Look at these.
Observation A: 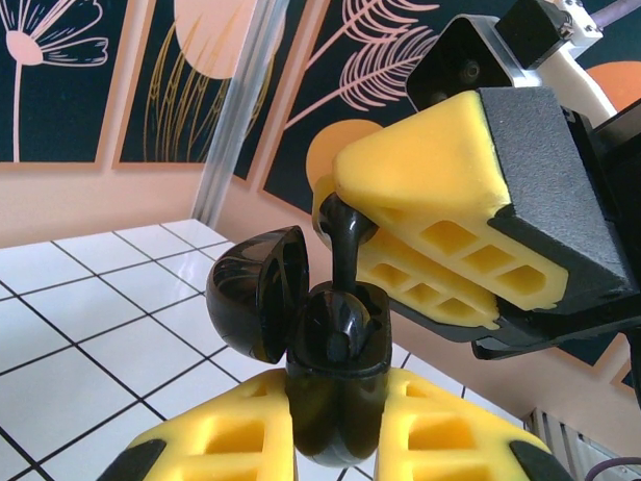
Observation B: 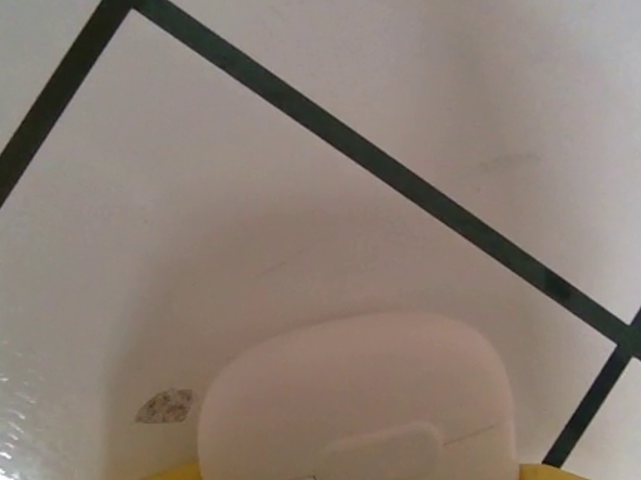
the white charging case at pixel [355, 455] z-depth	2.9 in
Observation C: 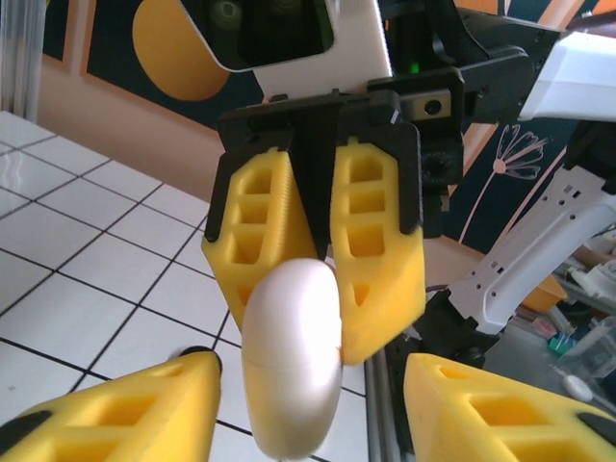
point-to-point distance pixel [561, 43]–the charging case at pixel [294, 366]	10.3 in
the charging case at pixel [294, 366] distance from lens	3.2 in
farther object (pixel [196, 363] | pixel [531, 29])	pixel [531, 29]
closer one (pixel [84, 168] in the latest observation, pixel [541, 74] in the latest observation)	pixel [541, 74] in the latest observation
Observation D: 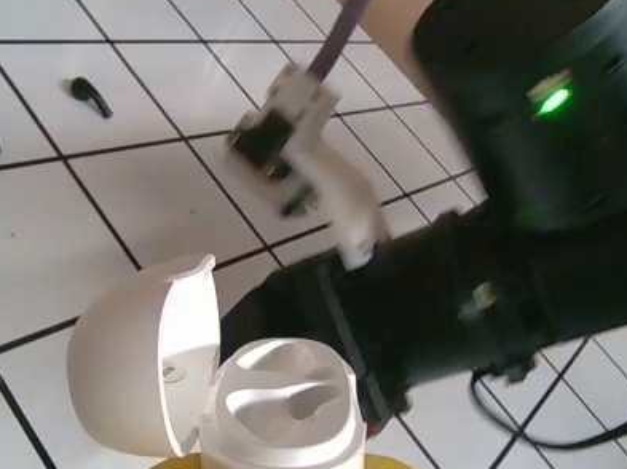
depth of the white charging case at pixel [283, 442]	2.9 in
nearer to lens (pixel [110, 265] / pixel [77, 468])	pixel [77, 468]
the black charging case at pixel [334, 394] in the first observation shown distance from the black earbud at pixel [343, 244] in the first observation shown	1.3 in
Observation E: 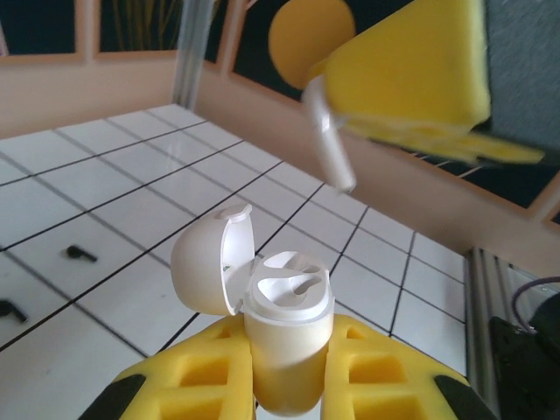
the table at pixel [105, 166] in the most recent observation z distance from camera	20.6 in
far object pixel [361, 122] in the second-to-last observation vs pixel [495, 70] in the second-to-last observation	pixel [361, 122] in the second-to-last observation
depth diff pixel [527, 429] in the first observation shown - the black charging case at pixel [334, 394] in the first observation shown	21.8 in
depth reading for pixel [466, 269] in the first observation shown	4.1 in
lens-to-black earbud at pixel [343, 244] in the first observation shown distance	3.7 in
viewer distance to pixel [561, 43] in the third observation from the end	9.1 in
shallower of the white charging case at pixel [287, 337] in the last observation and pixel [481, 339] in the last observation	the white charging case at pixel [287, 337] in the last observation
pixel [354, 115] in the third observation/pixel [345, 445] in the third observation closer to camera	pixel [354, 115] in the third observation
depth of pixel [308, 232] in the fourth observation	18.1 in
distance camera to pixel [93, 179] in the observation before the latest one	14.5 in
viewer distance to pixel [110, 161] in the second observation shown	3.5 in
